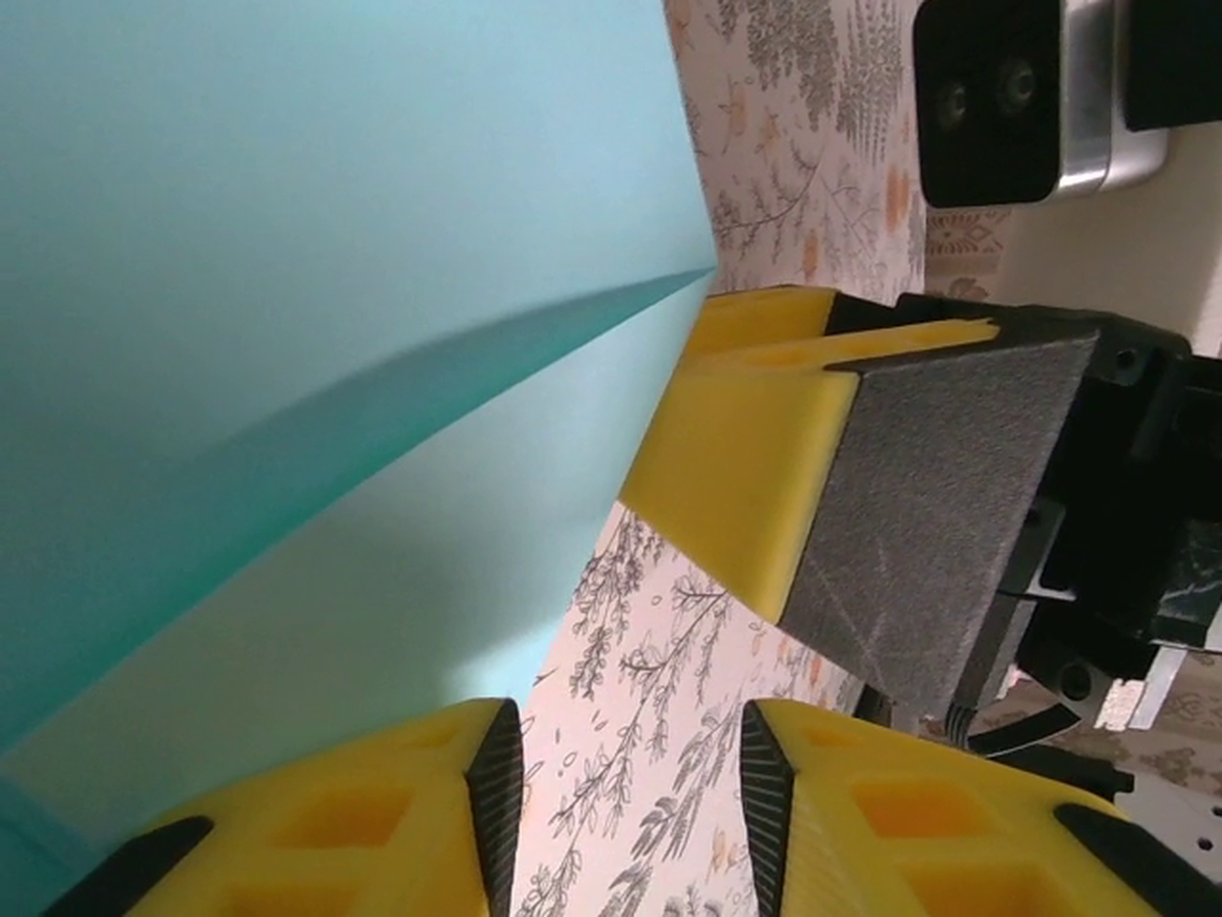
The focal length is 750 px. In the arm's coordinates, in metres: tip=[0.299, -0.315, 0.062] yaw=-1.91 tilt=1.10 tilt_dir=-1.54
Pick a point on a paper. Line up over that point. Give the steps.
Paper: pixel (302, 228)
Spot straight below the gripper: (532, 706)
Error right in the image ≈ -0.036 m
Error up in the image ≈ 0.057 m
Image right, in the arm's axes = (cos(yaw), sin(yaw)) = (cos(-1.91), sin(-1.91)) = (-0.333, -0.943)
Image up, in the arm's axes = (-sin(yaw), cos(yaw)) = (0.943, -0.333)
Move = error right * image right + error up * image up = -0.036 * (-0.333, -0.943) + 0.057 * (0.943, -0.333) = (0.066, 0.015) m
Target = tip + move = (0.299, -0.315) + (0.066, 0.015) = (0.365, -0.300) m
Distance to move = sqrt(0.066^2 + 0.015^2) = 0.068 m
Lined up before moving (within 0.02 m)? 0.068 >= 0.02, so no
